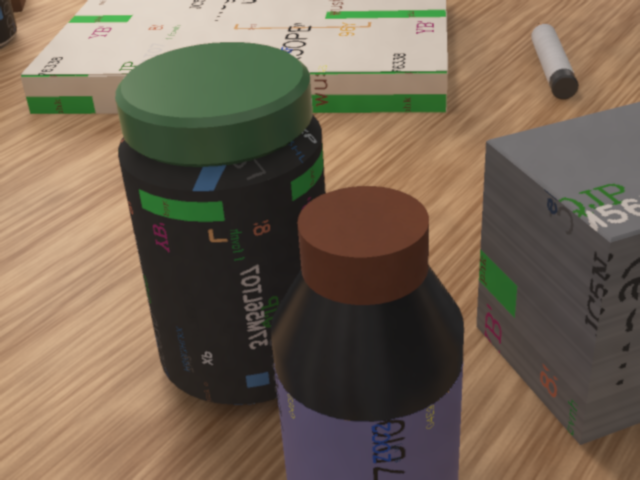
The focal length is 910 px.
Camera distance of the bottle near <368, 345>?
20 cm
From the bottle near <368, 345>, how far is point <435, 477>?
5 cm
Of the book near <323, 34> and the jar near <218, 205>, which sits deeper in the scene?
The book
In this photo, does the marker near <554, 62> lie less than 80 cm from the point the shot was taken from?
Yes
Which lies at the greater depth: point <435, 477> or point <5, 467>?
Point <5, 467>
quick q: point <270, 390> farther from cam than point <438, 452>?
Yes
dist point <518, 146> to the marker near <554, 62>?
22 cm
